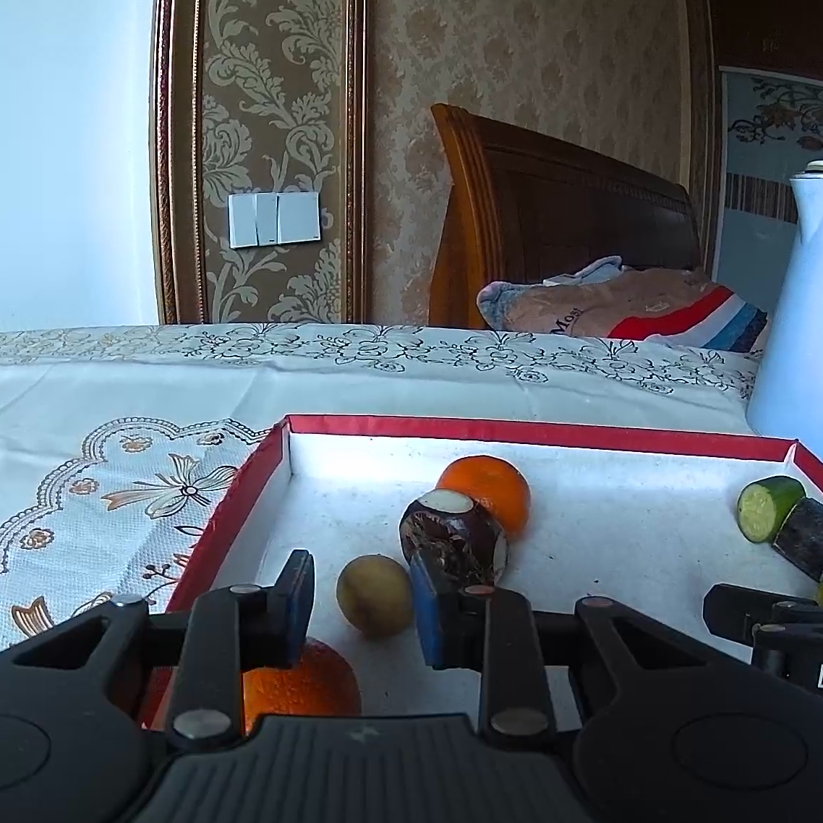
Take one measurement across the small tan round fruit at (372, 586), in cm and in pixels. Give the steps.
Real span ~ 3.0 cm
Opposite edges: (367, 554), (380, 637)
Apparent span = sqrt((380 - 367)**2 + (637 - 554)**2) = 84 px
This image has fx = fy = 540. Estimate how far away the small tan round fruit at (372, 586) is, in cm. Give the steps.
Distance = focal length * real span / apparent span = 540 * 3.0 / 84 = 19.3 cm
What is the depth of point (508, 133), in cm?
115.1
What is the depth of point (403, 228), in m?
1.11
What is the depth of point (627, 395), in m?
0.41
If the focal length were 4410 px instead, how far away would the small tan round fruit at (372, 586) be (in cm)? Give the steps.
Distance = focal length * real span / apparent span = 4410 * 3.0 / 84 = 157.5 cm
